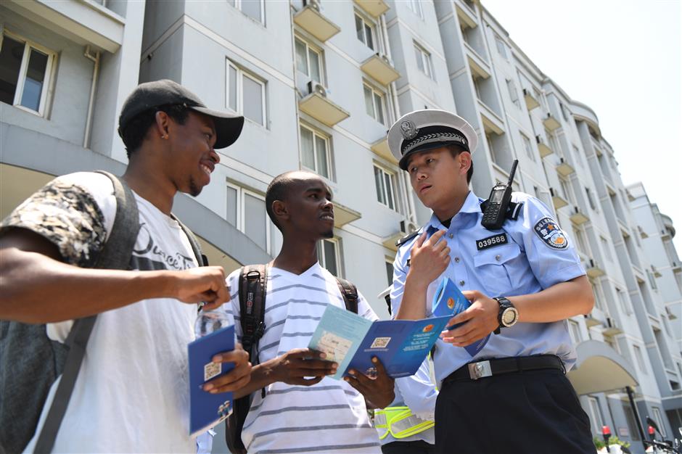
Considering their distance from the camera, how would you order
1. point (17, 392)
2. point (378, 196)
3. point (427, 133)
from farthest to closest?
point (378, 196) > point (427, 133) > point (17, 392)

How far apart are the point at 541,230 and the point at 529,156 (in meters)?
23.0

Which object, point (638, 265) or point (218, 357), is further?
point (638, 265)

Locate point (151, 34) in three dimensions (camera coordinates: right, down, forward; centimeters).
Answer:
(-400, -406, 1112)

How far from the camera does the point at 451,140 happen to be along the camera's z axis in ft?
9.84

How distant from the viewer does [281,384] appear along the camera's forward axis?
2.61 metres

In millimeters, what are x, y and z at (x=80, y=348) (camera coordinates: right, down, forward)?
(-760, 355, 1543)

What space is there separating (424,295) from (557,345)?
636 millimetres

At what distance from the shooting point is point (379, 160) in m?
15.1

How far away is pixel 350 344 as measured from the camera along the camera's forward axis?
2.12m

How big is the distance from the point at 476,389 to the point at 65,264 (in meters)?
1.74

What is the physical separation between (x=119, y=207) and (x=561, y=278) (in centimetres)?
189

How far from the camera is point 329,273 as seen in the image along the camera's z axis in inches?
132

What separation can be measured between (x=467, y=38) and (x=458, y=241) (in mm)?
23497

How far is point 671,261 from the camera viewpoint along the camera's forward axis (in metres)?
44.1

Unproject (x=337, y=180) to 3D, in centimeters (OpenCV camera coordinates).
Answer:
(-10, -117, 1318)

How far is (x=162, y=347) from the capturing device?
1.75 metres

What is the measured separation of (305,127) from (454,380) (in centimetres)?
1117

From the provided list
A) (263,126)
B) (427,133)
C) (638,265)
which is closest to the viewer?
(427,133)

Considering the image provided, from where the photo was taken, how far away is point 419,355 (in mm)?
2332

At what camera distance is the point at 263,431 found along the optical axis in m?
2.47

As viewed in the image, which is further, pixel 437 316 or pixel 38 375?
pixel 437 316

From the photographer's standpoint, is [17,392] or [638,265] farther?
[638,265]
